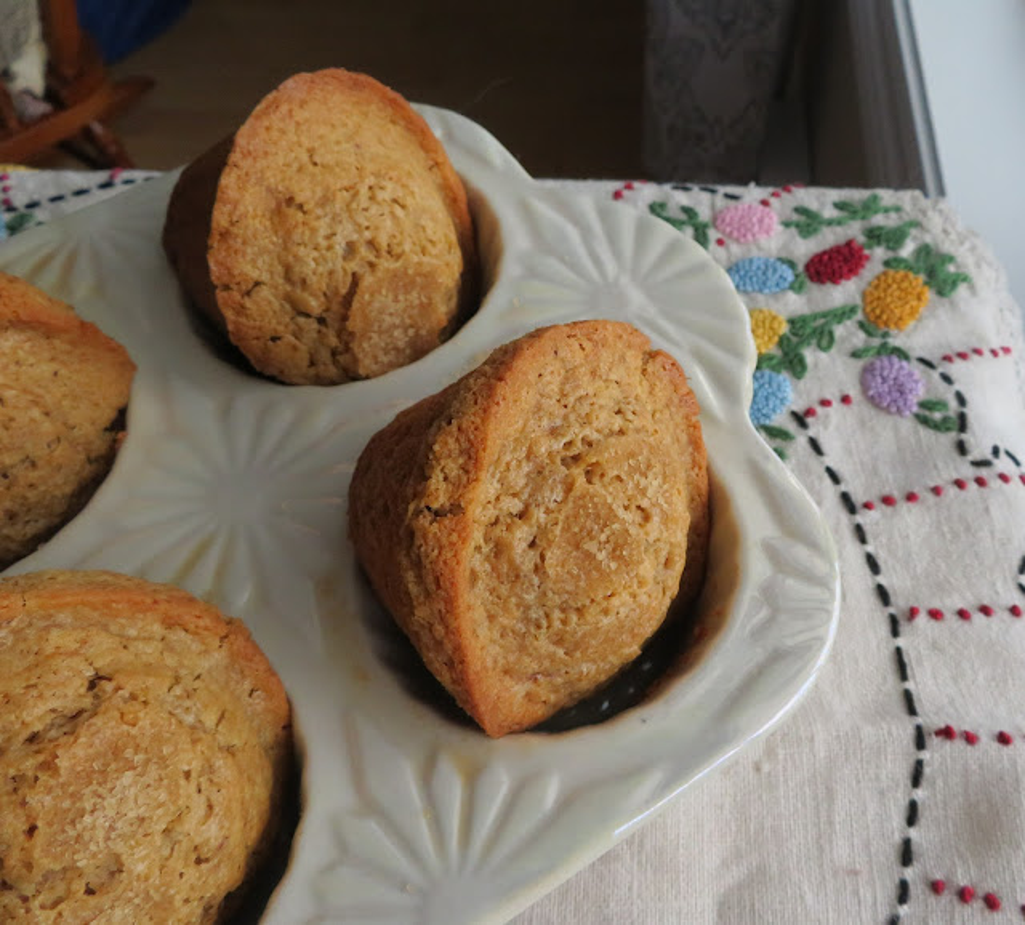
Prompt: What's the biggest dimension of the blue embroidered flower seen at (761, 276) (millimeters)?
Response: 17 mm

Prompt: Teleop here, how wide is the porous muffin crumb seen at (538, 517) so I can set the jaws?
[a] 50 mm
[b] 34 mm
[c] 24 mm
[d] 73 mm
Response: [d]

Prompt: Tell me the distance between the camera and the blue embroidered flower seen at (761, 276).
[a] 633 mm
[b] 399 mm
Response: [b]

